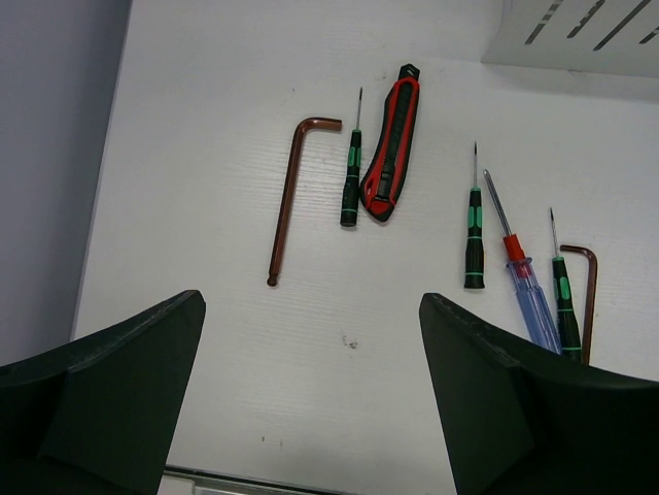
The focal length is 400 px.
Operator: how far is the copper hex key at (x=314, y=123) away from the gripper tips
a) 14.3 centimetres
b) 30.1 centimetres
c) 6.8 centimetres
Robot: b) 30.1 centimetres
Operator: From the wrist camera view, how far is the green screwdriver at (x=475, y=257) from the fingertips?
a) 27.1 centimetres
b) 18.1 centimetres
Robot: a) 27.1 centimetres
